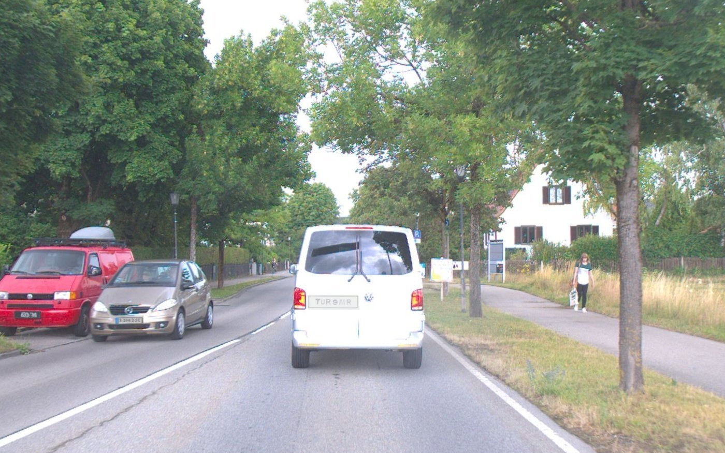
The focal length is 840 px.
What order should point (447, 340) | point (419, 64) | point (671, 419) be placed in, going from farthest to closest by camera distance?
point (419, 64), point (447, 340), point (671, 419)

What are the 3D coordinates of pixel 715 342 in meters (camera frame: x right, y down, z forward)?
(6.71, 2.11, 15.75)

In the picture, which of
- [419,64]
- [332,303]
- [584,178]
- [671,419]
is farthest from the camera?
[419,64]

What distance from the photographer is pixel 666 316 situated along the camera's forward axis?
20784mm

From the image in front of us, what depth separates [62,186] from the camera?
35415 millimetres

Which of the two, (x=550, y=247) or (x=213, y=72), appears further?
(x=550, y=247)

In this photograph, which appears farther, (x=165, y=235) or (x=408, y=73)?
(x=165, y=235)

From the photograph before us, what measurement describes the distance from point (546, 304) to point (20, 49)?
20.4 meters

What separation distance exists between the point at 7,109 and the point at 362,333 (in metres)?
7.30

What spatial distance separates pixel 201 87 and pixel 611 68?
26443 millimetres

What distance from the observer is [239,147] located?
1285 inches

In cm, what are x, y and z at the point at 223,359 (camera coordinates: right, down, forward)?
(-216, 196, 1294)

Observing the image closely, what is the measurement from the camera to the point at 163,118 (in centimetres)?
3246

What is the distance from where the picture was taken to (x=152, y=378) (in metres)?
11.0

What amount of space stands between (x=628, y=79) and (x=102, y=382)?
728 cm

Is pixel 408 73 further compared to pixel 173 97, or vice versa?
pixel 173 97

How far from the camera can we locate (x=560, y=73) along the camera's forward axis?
9.08m

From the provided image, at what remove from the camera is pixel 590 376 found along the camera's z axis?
10604 millimetres

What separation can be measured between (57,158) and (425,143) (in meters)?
17.0

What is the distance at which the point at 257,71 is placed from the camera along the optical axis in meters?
32.8

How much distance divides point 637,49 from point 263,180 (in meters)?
27.0

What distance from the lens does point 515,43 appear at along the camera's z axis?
9442mm

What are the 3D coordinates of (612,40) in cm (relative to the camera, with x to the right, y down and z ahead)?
(240, -170, 804)
